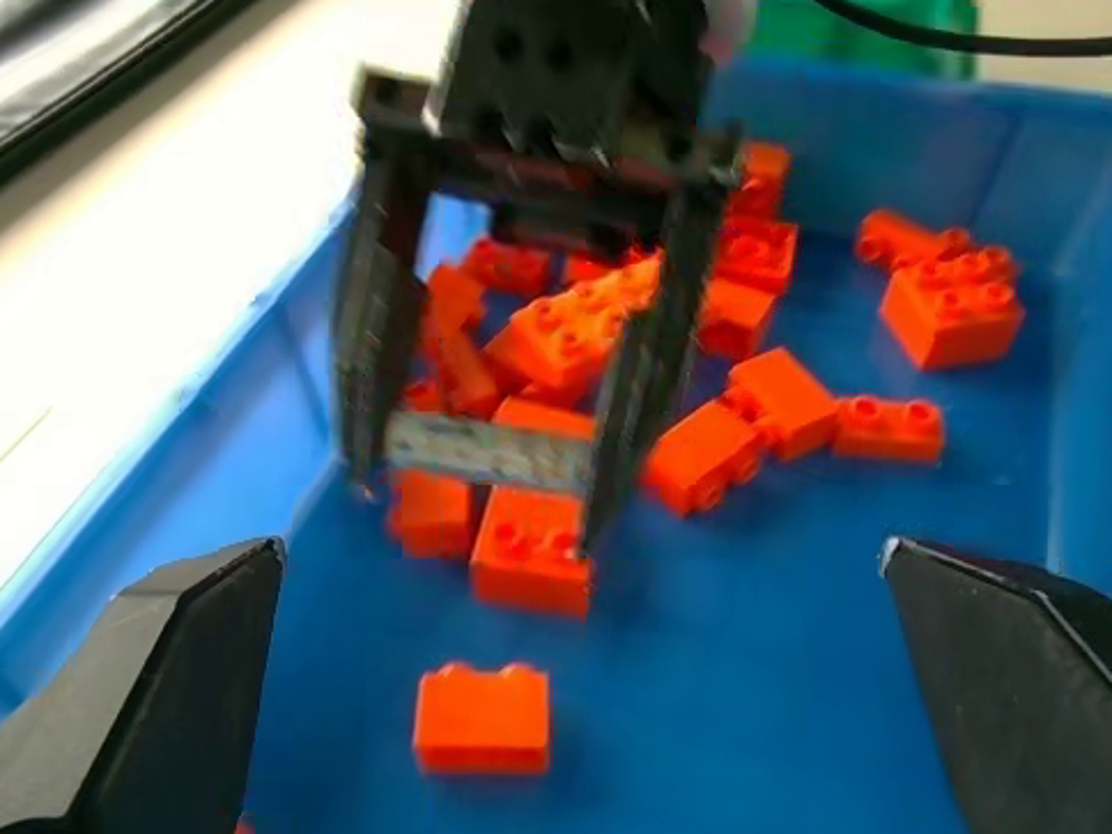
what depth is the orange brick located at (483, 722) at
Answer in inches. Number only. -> 8.0
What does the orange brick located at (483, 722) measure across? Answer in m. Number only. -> 0.030
